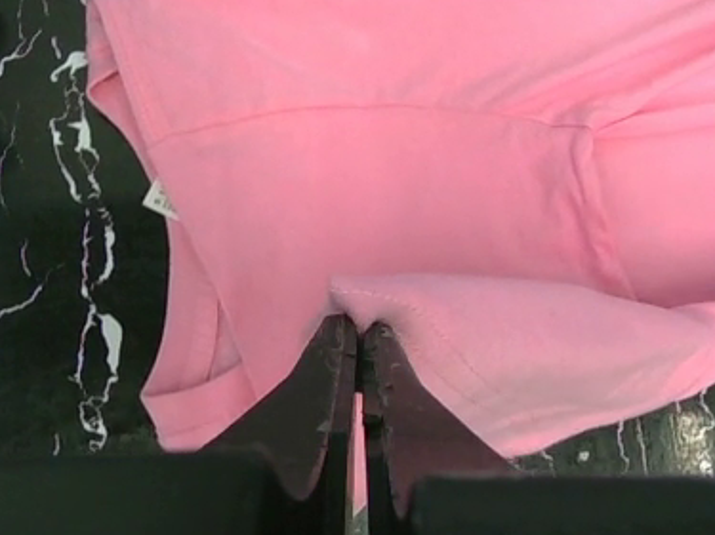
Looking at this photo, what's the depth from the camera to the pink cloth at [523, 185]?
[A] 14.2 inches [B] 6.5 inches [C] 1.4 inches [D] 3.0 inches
A
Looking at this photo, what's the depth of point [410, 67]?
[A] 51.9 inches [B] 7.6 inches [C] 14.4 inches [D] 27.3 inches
C
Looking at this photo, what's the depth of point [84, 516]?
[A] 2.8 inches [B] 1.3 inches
B
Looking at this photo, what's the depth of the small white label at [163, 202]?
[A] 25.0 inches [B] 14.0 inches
B
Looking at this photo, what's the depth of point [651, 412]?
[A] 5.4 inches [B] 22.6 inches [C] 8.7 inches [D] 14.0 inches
D
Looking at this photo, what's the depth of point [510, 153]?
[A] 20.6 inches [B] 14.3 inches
B
